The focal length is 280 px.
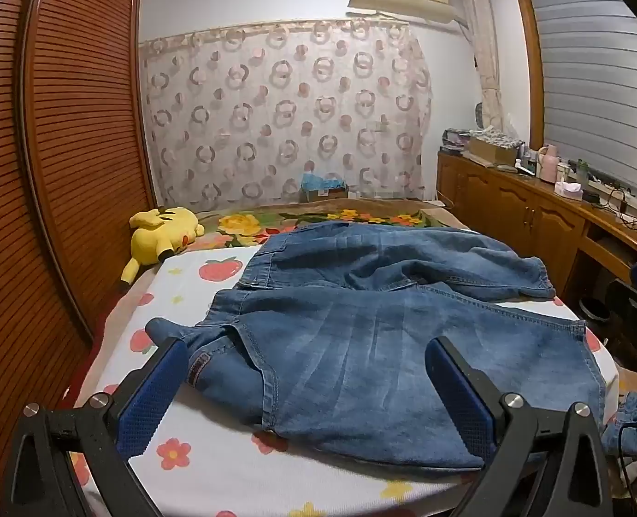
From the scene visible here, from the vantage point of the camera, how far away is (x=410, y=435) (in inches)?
6.97

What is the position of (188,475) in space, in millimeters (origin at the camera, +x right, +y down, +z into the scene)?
(-103, 176, 163)

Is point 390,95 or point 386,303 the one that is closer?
point 386,303

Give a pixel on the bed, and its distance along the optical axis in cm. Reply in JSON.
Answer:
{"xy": [203, 473], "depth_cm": 16.8}

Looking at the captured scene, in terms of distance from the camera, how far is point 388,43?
1609 millimetres

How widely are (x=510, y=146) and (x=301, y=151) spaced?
1.444 m

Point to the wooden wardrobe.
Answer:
[60, 146]

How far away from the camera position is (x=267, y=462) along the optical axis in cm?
18.3

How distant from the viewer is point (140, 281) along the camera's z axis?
799mm

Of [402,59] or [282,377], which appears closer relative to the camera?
[282,377]

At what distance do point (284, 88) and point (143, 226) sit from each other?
140.6cm

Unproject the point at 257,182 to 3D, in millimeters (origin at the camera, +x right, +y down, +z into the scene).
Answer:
(-437, -551, 1987)

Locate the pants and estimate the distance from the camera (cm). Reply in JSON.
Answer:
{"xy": [359, 321], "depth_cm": 31.4}

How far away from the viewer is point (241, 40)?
1.514 meters

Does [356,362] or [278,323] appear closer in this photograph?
[356,362]

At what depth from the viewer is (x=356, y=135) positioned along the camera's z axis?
1918 mm

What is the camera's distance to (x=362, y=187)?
2080 millimetres

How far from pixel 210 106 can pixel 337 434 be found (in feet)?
6.833

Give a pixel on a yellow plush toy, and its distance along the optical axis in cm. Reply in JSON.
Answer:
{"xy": [161, 238], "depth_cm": 87.1}

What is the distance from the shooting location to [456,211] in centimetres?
192.6

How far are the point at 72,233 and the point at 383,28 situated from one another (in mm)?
2221
